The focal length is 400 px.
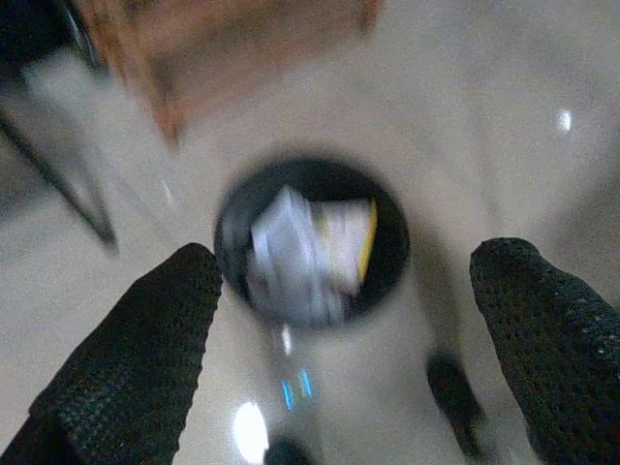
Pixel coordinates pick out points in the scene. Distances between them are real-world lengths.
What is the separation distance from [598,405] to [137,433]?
0.070 meters

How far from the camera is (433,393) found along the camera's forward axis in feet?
2.158

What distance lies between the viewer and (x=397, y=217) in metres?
0.544

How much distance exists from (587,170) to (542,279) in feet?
3.176

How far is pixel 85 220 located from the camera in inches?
24.78

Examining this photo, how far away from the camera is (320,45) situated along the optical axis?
857 mm

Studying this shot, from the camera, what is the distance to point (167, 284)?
80 mm

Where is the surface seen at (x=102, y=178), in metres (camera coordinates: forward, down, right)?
(0.756, -0.103, -0.401)

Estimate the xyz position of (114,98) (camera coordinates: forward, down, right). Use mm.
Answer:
(817, -279, -408)

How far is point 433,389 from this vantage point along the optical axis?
0.660 metres

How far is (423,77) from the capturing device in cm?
88.8

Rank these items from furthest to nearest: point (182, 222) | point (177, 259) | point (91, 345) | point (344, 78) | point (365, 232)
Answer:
point (344, 78)
point (182, 222)
point (365, 232)
point (177, 259)
point (91, 345)

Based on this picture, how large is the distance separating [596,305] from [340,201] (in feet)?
1.863

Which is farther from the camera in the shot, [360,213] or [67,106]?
[67,106]

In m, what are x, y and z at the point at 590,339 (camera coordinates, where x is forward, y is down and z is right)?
(0.061, 0.017, 0.044)

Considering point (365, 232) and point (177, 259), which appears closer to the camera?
point (177, 259)

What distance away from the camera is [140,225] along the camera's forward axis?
731mm

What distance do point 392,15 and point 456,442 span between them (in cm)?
91.0

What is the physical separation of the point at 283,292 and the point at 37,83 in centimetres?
70.0

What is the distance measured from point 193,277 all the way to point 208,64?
85.9 cm

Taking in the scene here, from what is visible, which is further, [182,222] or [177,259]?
[182,222]

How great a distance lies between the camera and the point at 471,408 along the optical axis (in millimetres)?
633

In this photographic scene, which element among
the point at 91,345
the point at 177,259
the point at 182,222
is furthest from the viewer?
the point at 182,222
